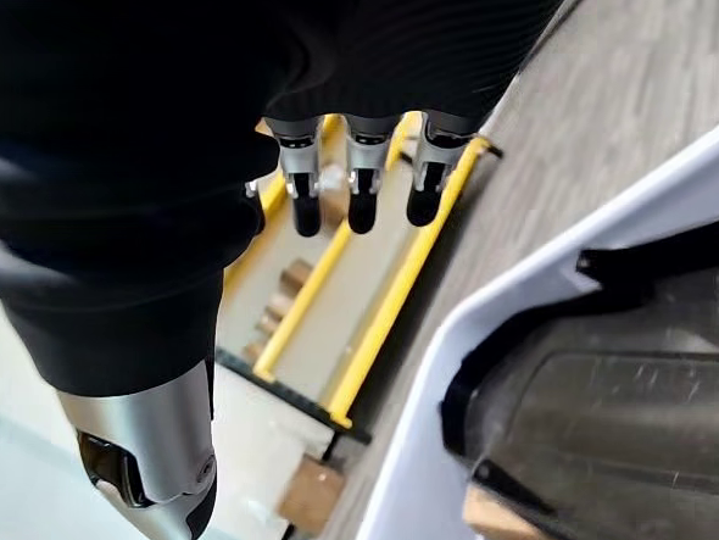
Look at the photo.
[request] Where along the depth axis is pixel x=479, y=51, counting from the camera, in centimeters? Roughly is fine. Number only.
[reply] 8
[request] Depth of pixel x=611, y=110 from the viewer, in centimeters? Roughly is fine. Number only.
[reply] 109
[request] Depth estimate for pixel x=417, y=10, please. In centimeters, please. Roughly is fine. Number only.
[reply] 7
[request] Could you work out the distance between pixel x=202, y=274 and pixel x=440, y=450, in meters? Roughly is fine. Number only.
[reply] 0.28
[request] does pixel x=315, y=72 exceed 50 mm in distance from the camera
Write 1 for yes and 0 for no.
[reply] 1
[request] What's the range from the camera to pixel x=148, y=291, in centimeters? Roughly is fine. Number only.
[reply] 6
